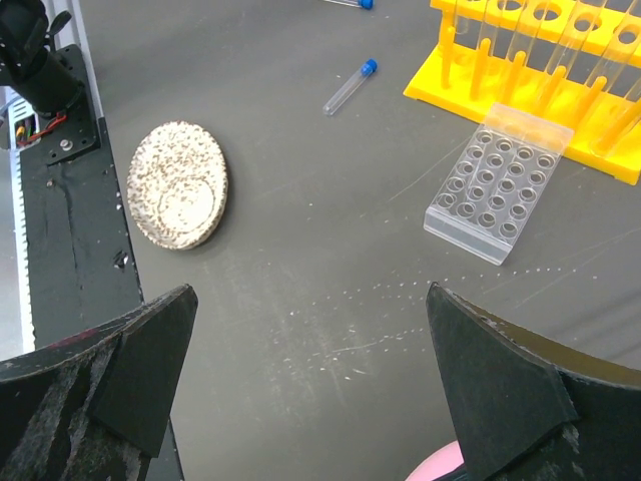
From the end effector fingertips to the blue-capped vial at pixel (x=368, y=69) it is 37.0 cm.
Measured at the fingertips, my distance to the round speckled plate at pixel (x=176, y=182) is 33.4 cm.
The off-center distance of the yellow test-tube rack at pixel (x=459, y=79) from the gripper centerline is 15.1 cm right.
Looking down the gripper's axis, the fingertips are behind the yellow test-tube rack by 31.4 cm.
